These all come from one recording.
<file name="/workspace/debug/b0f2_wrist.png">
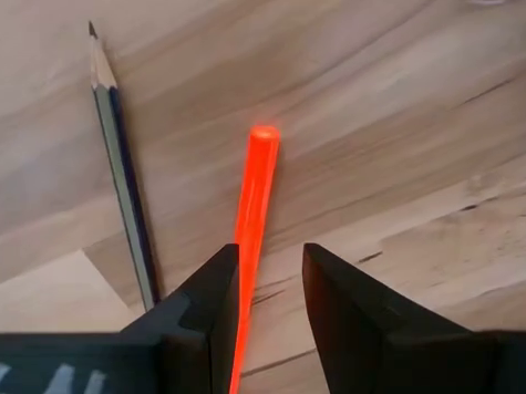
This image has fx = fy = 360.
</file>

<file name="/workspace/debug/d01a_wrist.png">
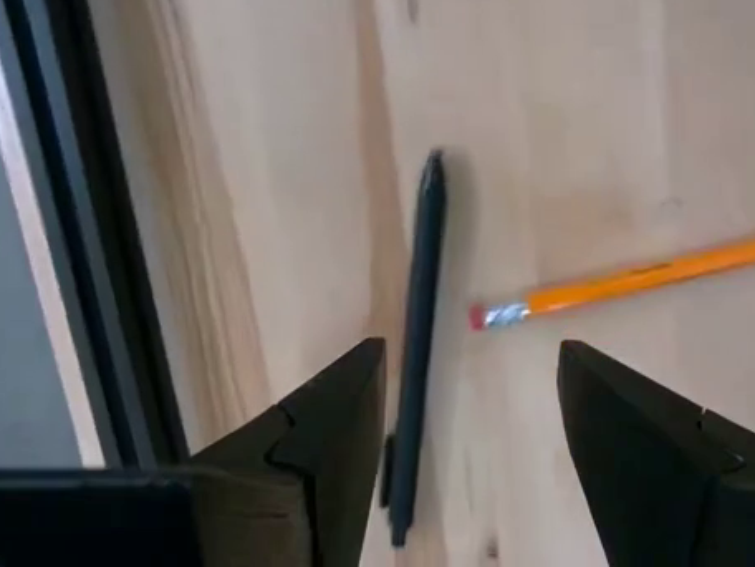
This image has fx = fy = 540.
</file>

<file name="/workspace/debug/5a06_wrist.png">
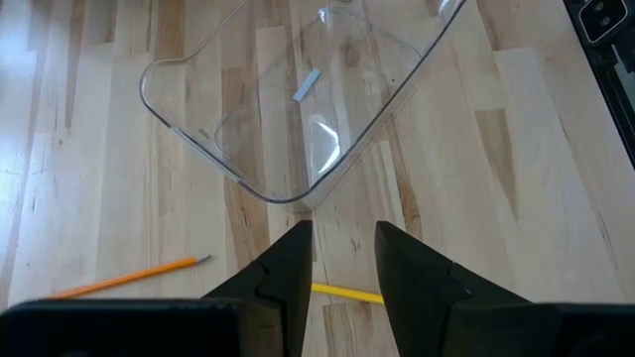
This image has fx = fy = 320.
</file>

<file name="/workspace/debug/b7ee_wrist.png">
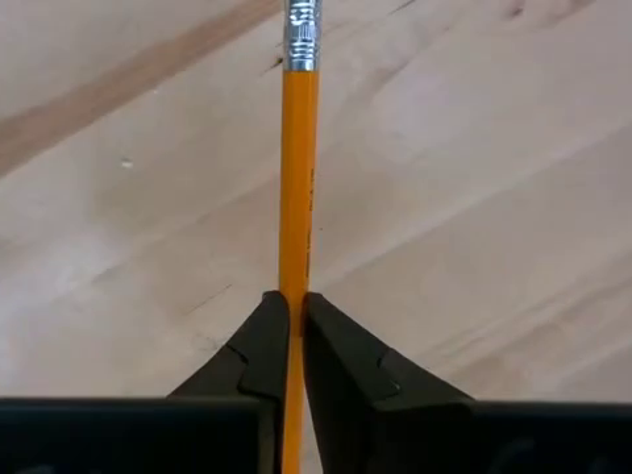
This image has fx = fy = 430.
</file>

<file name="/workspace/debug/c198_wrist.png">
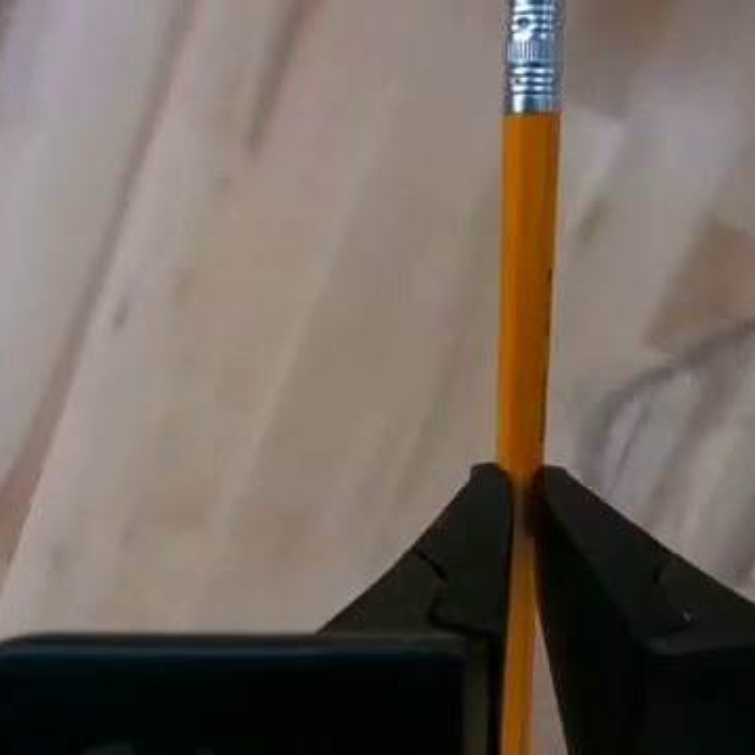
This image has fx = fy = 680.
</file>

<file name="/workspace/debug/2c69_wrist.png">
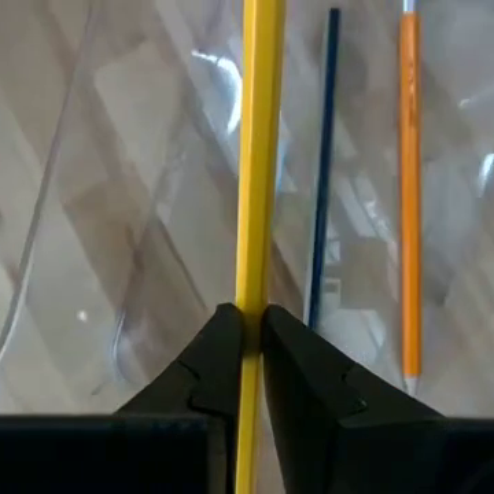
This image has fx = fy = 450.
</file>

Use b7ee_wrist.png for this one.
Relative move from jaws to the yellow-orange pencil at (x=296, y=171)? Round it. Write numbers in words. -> left: zero centimetres / up: four centimetres / back: one centimetre
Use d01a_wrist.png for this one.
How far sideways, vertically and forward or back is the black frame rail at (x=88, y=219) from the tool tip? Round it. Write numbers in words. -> left: thirteen centimetres / up: one centimetre / forward: eight centimetres
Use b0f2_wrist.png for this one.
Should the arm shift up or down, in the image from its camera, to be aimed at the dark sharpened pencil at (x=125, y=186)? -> up
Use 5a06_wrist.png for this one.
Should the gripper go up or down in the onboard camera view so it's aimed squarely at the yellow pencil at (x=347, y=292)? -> down
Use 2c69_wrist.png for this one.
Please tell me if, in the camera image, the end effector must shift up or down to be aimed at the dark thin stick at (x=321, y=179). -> up
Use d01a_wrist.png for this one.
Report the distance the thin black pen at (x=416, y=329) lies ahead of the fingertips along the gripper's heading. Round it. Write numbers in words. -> seven centimetres
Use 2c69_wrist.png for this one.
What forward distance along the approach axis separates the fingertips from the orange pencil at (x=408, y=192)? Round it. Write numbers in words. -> ten centimetres
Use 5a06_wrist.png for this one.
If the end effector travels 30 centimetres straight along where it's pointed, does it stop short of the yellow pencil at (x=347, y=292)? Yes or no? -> no
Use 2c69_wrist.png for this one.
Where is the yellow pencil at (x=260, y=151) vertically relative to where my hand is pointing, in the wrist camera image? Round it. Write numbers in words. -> up: four centimetres
